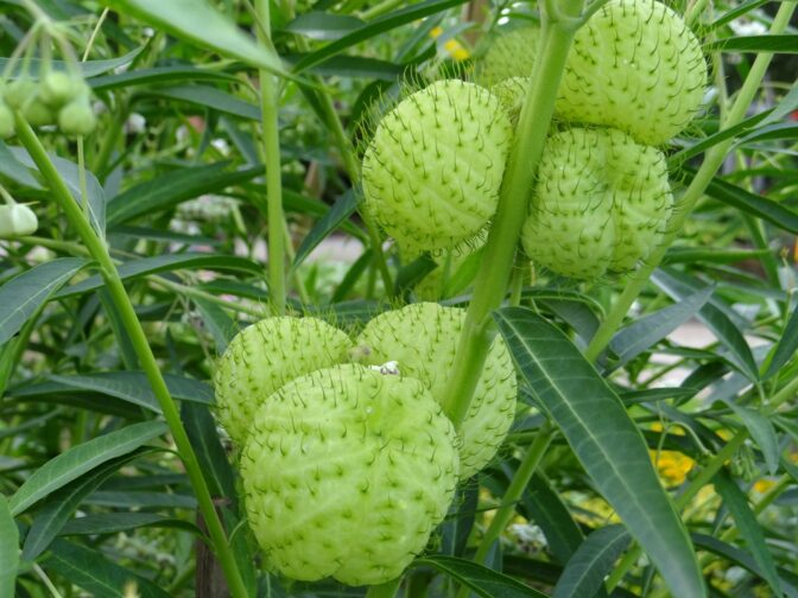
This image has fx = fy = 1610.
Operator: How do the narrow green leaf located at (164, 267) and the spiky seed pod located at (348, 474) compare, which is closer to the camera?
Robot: spiky seed pod
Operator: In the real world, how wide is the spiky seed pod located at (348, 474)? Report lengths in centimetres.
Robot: 5.7
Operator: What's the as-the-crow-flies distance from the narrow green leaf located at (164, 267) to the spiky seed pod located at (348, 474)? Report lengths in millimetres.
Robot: 171
